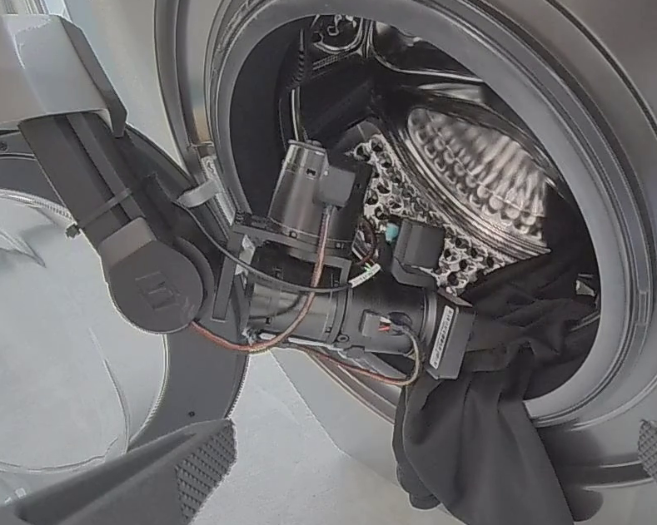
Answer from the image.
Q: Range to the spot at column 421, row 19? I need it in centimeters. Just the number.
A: 14.8
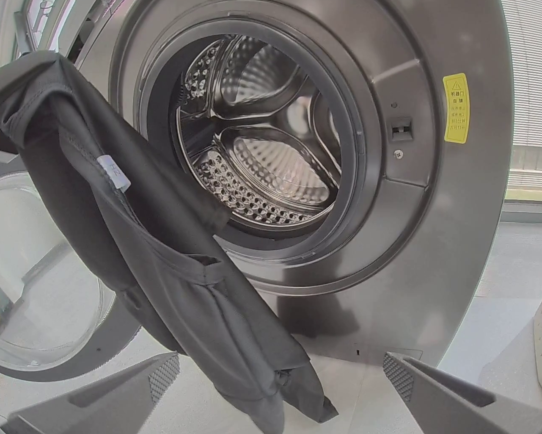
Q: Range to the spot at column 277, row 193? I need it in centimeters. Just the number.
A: 60.1
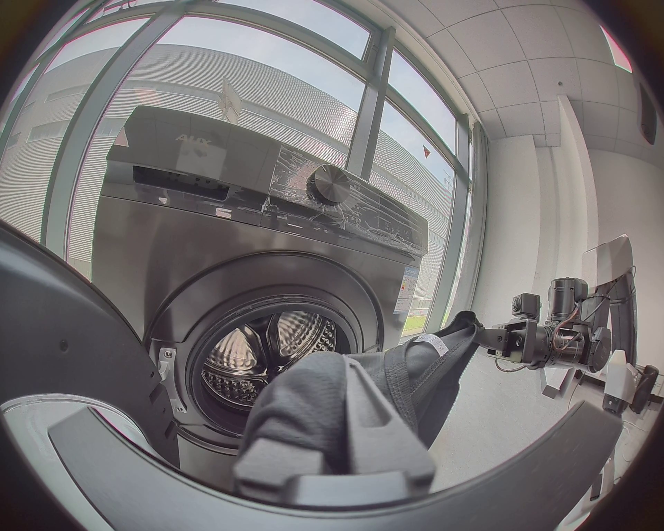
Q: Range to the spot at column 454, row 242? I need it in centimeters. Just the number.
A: 174.8
